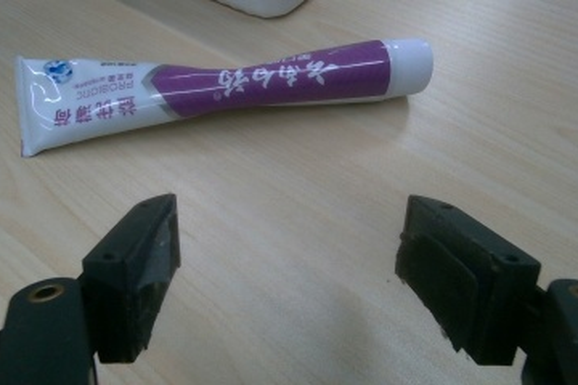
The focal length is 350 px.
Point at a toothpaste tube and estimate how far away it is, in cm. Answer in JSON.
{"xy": [87, 100], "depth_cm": 15.5}
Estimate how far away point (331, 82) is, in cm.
15.9
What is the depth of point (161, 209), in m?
0.09
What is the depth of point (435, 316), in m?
0.08
